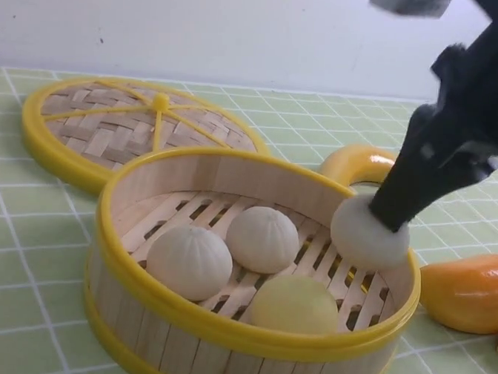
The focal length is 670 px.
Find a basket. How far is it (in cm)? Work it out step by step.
Location: (250, 373)
Edges: (90, 250), (405, 325)
Span in pixels = sqrt((405 - 90)^2 + (325 - 250)^2) = 324 px
Actual span ≈ 19.9 cm
Depth = focal length * actual span / span in pixels = 670 * 19.9 / 324 = 41.2 cm
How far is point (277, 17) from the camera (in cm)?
83.9
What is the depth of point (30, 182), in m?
0.53
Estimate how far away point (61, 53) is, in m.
0.72
